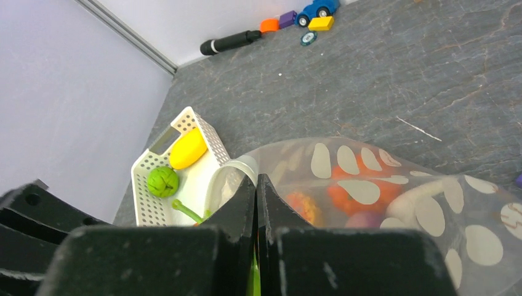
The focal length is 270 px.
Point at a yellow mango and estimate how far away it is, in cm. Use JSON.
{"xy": [189, 148], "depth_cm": 57.0}
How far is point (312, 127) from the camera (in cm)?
46.6
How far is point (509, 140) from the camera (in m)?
0.295
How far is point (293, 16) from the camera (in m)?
0.626
